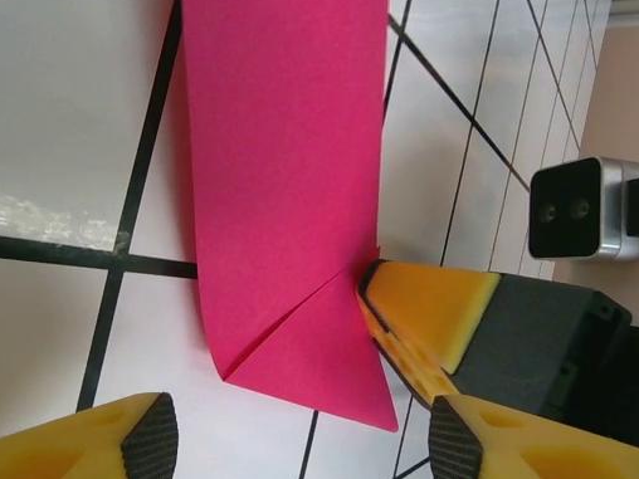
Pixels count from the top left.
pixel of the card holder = card holder not visible
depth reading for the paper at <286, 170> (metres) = 0.140
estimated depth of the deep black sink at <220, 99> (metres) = not found
